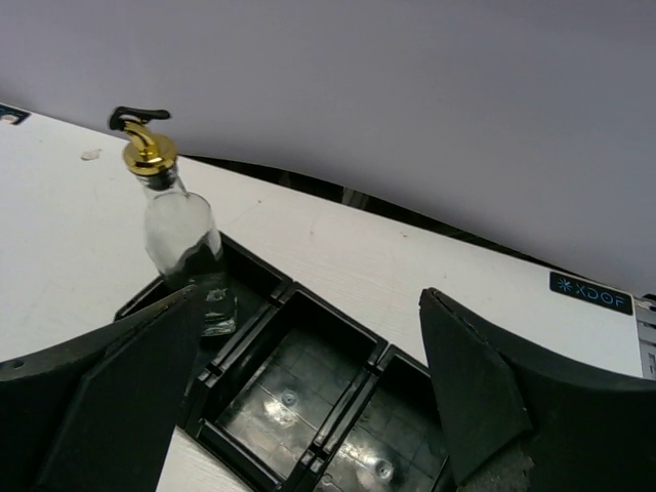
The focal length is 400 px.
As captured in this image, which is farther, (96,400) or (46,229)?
(46,229)

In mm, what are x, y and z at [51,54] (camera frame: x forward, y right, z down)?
(589, -410, -293)

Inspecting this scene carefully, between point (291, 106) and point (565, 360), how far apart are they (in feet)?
1.735

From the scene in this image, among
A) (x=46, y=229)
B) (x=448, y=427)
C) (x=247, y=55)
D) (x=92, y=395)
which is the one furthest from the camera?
(x=46, y=229)

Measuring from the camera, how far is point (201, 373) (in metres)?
0.378

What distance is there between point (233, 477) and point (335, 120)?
44.1cm

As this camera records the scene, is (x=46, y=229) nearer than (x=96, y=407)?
No

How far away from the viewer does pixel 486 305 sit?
0.524 metres

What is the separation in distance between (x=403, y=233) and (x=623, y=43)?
12.52 inches

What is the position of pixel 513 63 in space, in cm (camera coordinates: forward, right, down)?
(40.1, 18.6, -19.1)

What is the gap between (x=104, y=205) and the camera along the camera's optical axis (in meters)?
0.579

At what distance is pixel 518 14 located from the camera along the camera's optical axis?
36.7 centimetres

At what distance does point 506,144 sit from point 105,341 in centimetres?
48.6

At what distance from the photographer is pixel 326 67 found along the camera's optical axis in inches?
19.10

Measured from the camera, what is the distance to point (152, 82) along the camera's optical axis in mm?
585

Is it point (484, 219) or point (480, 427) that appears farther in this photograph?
point (484, 219)

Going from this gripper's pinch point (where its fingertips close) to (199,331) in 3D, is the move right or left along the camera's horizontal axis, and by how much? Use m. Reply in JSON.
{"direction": "left", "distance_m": 0.040}

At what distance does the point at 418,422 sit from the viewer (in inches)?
17.10

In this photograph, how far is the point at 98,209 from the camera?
57.5 cm

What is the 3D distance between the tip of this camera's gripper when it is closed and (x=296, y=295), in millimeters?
290

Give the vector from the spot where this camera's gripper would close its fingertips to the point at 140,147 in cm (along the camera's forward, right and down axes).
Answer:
(11.4, -11.8, -8.6)

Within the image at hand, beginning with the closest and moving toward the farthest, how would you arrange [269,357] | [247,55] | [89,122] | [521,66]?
[521,66], [269,357], [247,55], [89,122]

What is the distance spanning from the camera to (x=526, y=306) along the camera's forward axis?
0.527m

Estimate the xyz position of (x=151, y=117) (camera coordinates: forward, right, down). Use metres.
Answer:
(0.258, -0.115, -0.087)

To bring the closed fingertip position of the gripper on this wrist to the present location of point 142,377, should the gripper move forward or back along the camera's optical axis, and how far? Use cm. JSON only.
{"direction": "back", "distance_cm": 4.8}

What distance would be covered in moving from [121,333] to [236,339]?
0.311m

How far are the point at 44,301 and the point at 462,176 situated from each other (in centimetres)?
55.6
